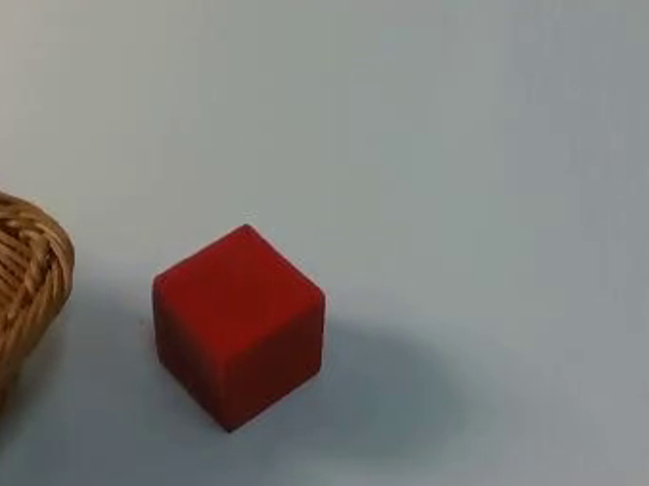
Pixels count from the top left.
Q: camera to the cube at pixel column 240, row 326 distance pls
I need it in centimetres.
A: 43.9 cm
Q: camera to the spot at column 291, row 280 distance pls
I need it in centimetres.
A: 45.5 cm
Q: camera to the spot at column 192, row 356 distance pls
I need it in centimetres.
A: 45.1 cm
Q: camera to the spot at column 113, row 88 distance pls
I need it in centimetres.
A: 60.9 cm
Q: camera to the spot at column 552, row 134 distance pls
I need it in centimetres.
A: 59.9 cm
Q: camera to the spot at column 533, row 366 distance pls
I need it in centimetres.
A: 49.7 cm
